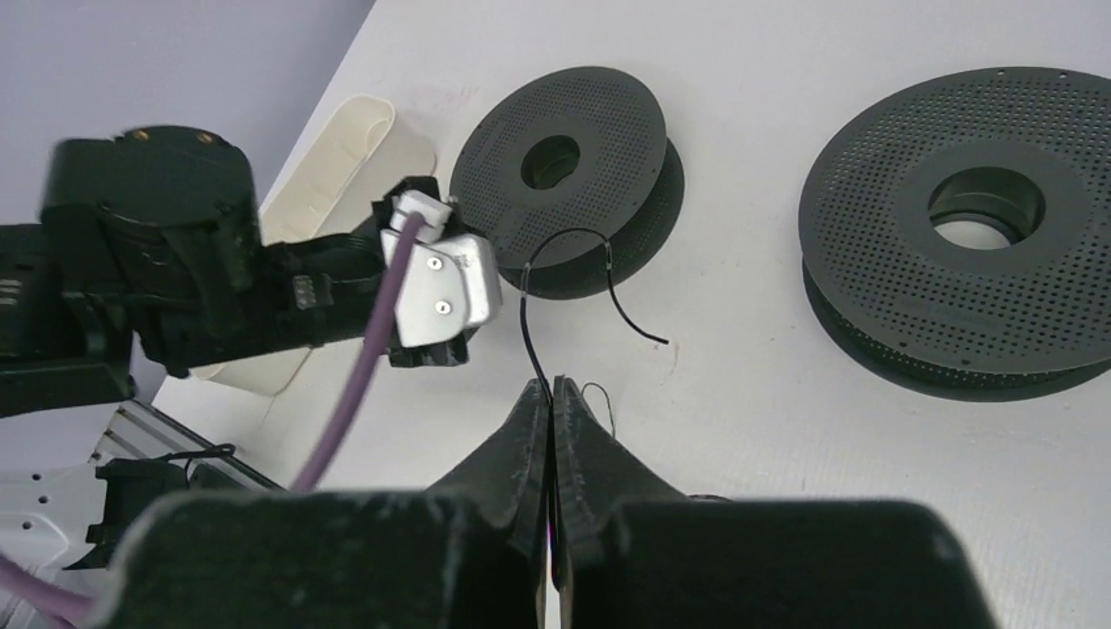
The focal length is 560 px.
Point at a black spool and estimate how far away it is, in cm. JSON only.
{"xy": [978, 324], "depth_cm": 30.0}
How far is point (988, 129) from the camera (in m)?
0.335
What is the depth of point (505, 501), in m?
0.070
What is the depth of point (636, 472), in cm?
8.2
